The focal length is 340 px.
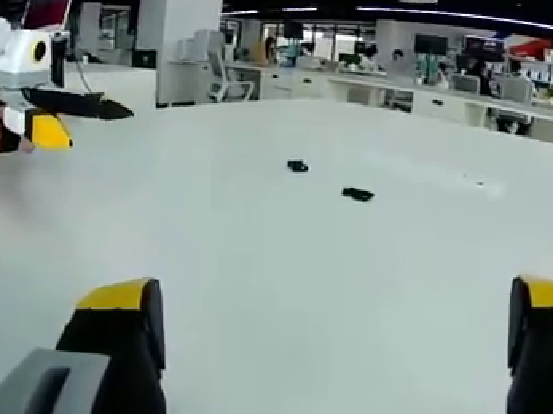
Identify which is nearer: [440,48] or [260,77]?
[260,77]

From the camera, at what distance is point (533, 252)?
23.9cm

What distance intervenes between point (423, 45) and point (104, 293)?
5386 millimetres

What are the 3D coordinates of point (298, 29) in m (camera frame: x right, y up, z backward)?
(0.277, 2.677, -4.589)

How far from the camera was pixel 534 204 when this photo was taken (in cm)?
33.4

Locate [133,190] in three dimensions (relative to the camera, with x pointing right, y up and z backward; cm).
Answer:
(-15.6, 1.2, -34.2)

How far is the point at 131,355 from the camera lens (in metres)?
0.08

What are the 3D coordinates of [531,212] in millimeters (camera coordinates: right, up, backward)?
(293, -21, -312)

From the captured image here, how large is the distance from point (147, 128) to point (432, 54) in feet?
16.49

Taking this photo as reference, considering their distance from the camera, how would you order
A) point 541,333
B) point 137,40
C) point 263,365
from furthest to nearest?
point 137,40 > point 263,365 > point 541,333

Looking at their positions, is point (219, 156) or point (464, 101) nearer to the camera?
point (219, 156)

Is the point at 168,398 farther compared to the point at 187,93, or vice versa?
the point at 187,93

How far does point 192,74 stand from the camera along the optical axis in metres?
4.50

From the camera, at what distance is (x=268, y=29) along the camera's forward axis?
4.89 metres

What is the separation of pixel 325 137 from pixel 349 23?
4.87 metres

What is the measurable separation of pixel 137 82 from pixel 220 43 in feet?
7.13

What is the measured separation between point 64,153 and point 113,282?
32.6cm

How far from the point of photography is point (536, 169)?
47.4 cm

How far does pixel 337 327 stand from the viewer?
18.5cm

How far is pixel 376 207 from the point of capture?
0.34 metres

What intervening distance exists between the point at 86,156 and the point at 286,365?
0.41 metres

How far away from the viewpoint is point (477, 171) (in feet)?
1.49

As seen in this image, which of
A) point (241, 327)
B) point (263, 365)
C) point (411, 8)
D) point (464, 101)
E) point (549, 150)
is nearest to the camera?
point (263, 365)
